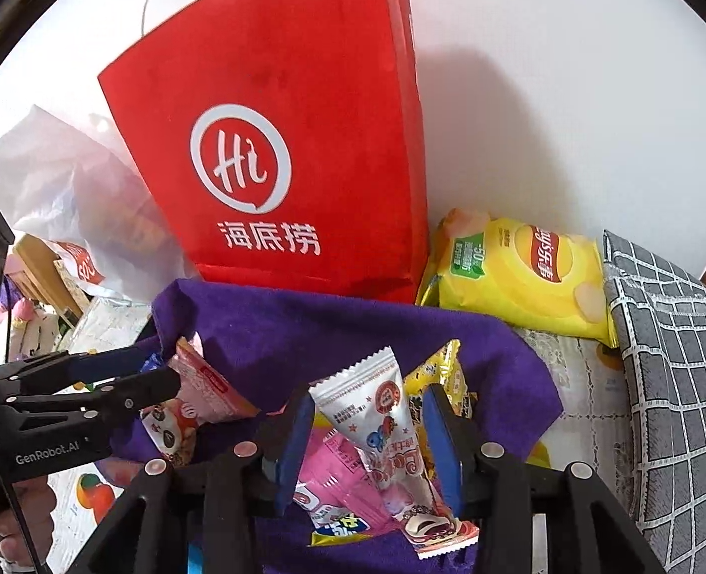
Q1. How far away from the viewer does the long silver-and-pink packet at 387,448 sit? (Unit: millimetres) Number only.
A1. 116

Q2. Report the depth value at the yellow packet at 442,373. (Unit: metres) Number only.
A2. 0.15

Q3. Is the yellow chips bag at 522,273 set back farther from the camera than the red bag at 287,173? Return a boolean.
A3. True

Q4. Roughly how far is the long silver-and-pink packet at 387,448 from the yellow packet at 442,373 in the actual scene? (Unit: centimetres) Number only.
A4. 5

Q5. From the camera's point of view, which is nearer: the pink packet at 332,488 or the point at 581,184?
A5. pink packet at 332,488

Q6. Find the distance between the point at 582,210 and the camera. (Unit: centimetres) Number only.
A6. 25

